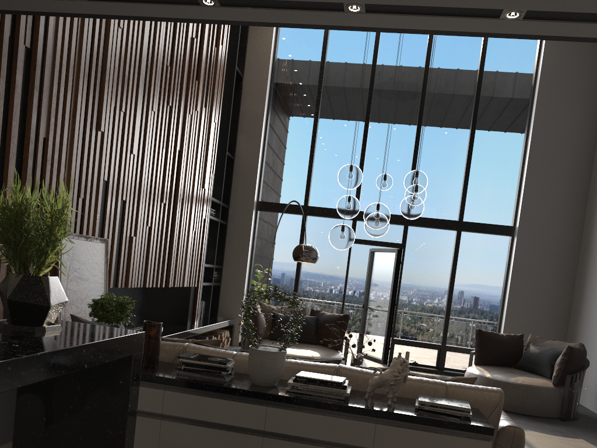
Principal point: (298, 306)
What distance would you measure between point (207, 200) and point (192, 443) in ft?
16.3

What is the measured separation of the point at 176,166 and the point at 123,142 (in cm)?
122

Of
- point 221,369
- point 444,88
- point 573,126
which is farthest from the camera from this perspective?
point 444,88

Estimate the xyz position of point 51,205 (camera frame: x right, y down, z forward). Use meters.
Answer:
(-0.52, -0.22, 1.08)

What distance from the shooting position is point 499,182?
830 cm

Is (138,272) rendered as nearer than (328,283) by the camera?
Yes

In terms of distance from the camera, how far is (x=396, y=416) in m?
2.59

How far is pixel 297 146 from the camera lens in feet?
28.8

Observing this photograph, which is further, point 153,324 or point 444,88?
point 444,88

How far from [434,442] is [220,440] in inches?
44.0

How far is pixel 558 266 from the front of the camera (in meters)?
7.97

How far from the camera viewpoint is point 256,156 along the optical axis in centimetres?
860

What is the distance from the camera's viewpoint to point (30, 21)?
11.0ft

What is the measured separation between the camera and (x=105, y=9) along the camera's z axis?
2778 mm

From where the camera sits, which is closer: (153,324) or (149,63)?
(153,324)

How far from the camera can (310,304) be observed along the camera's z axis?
29.0ft

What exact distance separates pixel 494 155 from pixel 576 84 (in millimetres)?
1516

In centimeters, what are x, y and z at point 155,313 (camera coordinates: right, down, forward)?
(-190, 8, 676)

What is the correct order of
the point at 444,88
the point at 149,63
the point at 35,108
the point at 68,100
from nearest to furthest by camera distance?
the point at 35,108
the point at 68,100
the point at 149,63
the point at 444,88

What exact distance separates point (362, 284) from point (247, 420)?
77.2 ft

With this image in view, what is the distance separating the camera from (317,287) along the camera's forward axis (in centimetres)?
882

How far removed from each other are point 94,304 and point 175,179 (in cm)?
326

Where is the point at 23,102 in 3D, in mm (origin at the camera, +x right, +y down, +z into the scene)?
(-1841, -1371, 3418)
